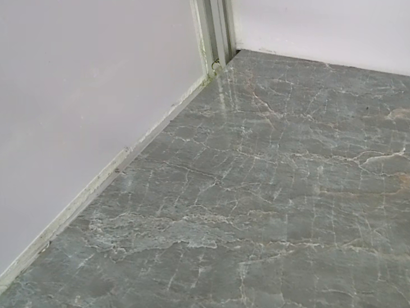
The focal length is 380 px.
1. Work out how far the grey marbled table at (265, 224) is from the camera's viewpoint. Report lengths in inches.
10.4
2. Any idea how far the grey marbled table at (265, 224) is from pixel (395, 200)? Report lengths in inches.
3.8
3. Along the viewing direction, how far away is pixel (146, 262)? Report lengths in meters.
0.261
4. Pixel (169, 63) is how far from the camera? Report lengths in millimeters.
448
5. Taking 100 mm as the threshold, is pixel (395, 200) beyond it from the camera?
Yes
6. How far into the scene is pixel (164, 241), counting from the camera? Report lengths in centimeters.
27.1
